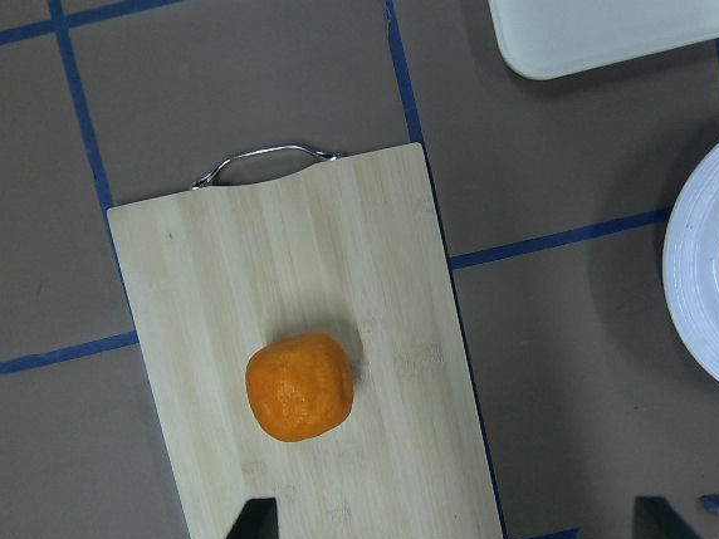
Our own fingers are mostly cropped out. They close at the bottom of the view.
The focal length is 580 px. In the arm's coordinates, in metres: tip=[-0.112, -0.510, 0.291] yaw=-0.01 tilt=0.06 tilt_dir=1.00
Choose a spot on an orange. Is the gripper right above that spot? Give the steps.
Orange: at (299, 385)
Going straight down, the gripper lands at: (413, 354)
Offset right in the image ~ -0.077 m
Offset up in the image ~ -0.008 m
Image right, in the arm's axes = (cos(yaw), sin(yaw)) = (cos(-0.01), sin(-0.01)) = (1.000, -0.010)
Image up, in the arm's axes = (-sin(yaw), cos(yaw)) = (0.010, 1.000)
Move = offset right * image right + offset up * image up = -0.077 * (1.000, -0.010) + (-0.008) * (0.010, 1.000) = (-0.077, -0.007) m
Target = tip + move = (-0.112, -0.510) + (-0.077, -0.007) = (-0.189, -0.517) m
Distance to move = sqrt((-0.077)**2 + (-0.007)**2) = 0.077 m
Lined up (within 0.02 m)? 0.077 >= 0.02, so no
